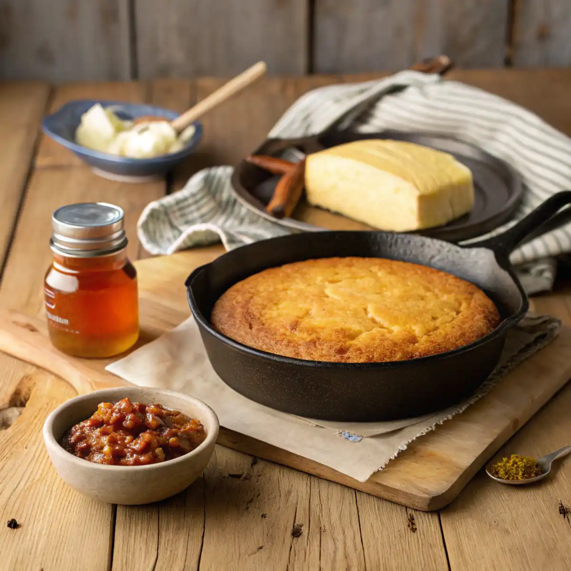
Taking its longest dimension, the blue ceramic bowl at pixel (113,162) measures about 0.14 m.
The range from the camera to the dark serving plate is 1.08 m.
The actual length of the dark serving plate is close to 0.25 m.
